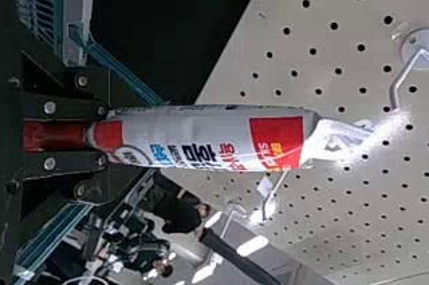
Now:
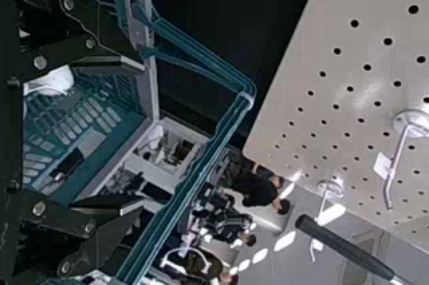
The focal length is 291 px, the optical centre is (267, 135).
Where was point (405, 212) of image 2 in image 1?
[296, 232]
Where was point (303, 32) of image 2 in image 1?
[217, 75]
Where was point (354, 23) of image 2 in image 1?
[255, 75]
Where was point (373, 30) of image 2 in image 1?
[268, 82]
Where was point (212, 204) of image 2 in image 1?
[127, 227]
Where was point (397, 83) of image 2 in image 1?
hidden
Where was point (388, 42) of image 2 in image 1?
[278, 93]
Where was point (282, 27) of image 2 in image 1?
[203, 67]
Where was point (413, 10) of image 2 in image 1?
[294, 74]
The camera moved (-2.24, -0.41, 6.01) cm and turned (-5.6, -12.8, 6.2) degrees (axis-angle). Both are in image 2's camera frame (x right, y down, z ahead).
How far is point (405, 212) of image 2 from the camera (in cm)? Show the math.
Match in image 1: (296, 232)
Lens distortion: small
Corrected for the turn = (296, 232) rotated by (5.6, 12.8, -6.2) degrees = (372, 198)
Shift in x = 372 - 405 = -33 px
Pixels from centre = 372 - 267 = 105 px
Depth = (focal length * move right - pixels from centre * move ahead) / shift = (291 * (-2.24) - 105 * 6.01) / (-33) = (-651.84 - 631.05) / (-33) = -1282.89 / (-33) = 38.9 cm
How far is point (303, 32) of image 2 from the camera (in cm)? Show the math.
Match in image 1: (217, 75)
Lens distortion: small
Corrected for the turn = (217, 75) rotated by (5.6, 12.8, -6.2) degrees = (274, 48)
Shift in x = 274 - 303 = -29 px
Pixels from centre = 274 - 267 = 7 px
Depth = (focal length * move right - pixels from centre * move ahead) / shift = (291 * (-2.24) - 7 * 6.01) / (-29) = (-651.84 - 42.07) / (-29) = -693.91 / (-29) = 23.9 cm
